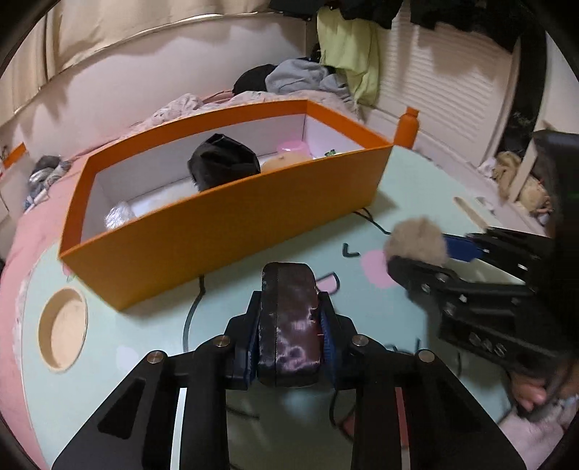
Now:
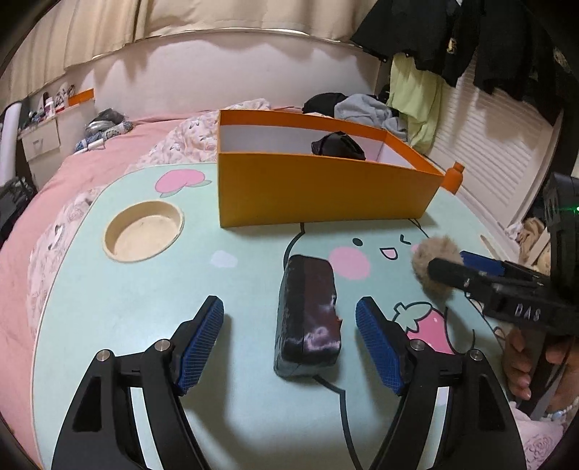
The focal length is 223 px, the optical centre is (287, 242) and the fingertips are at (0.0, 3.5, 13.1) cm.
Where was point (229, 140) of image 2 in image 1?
[102, 190]
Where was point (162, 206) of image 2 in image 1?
[71, 292]
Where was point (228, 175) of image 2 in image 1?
[85, 271]
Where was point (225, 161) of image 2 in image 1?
[74, 259]
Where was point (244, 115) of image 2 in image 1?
[112, 152]
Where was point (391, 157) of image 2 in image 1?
[320, 132]
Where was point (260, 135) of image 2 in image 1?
[138, 166]
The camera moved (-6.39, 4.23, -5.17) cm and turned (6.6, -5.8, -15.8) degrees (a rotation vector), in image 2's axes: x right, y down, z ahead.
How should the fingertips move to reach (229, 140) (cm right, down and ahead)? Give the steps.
Match in image 1: (102, 190)
Lens distortion: too large to triangulate
Depth by eye ≈ 23.9 cm
Right of the camera ≈ -6.9 cm
Down from the camera ≈ -12.1 cm
From the fingertips = (right, down, depth) − fingertips = (-6.9, -12.1, 23.9) − (0.0, 3.5, 13.1) = (-6.9, -15.6, 10.8) cm
Between the fingers? no
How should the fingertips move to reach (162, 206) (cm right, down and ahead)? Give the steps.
Match in image 1: (71, 292)
Lens distortion: too large to triangulate
Depth by eye ≈ 18.6 cm
Right of the camera ≈ -11.9 cm
Down from the camera ≈ -3.4 cm
From the fingertips = (right, down, depth) − fingertips = (-11.9, -3.4, 18.6) − (0.0, 3.5, 13.1) = (-11.9, -6.9, 5.5) cm
Between the fingers? no
